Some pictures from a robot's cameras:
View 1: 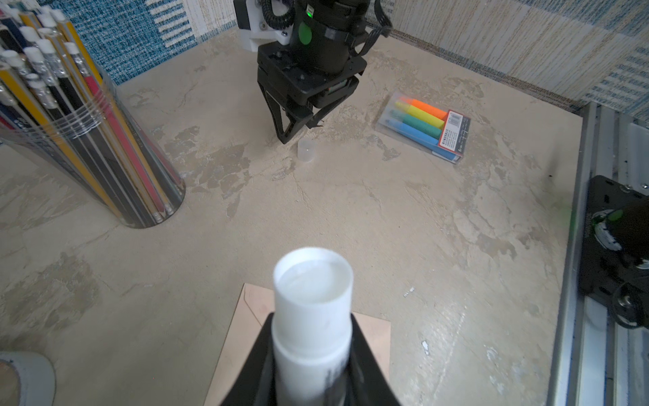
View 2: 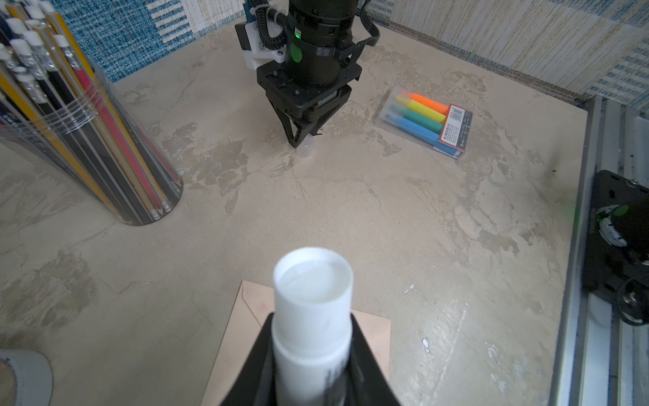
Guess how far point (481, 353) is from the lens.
22.6 cm
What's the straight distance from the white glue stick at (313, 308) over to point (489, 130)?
45.9 cm
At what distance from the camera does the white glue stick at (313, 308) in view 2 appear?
5.7 cm
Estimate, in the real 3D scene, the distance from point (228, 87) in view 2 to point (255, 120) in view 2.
9.4 cm
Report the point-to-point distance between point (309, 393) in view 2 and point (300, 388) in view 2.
0.3 cm
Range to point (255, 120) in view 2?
36.8 cm
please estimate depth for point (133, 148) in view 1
21.7 cm
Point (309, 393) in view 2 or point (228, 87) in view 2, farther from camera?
point (228, 87) in view 2
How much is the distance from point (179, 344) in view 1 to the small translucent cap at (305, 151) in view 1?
25.8 cm
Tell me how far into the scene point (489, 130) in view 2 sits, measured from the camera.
38.1 cm
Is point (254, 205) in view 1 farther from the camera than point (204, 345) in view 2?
yes
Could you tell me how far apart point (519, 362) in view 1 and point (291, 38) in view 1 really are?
37.1 cm
